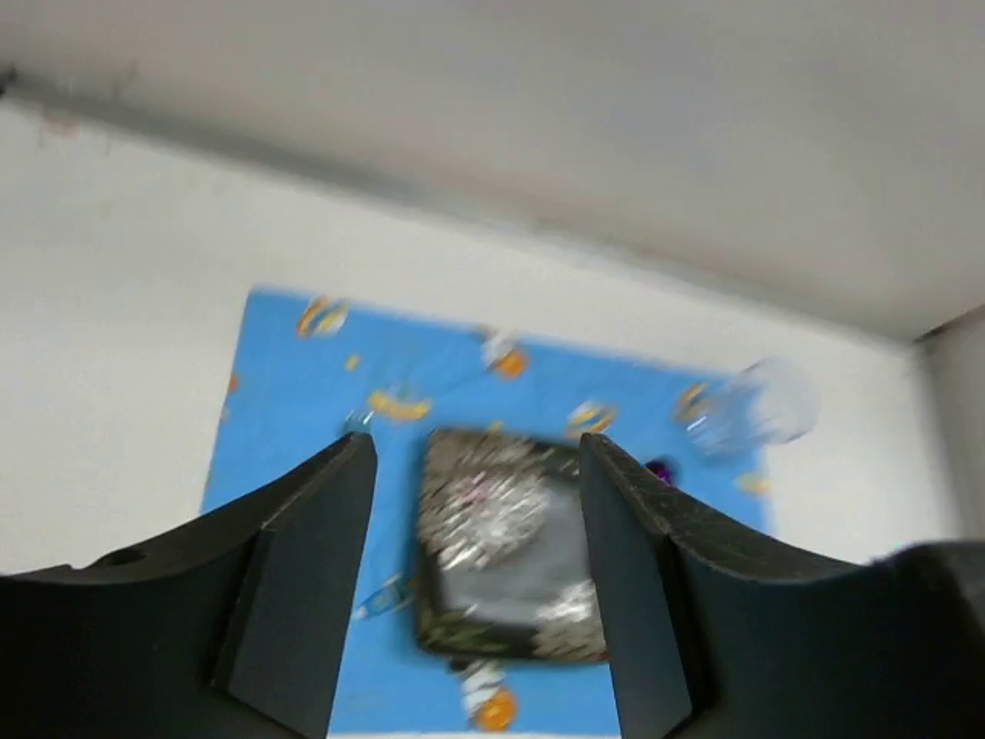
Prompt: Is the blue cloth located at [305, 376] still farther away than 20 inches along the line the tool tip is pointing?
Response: Nope.

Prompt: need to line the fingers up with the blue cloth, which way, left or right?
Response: left

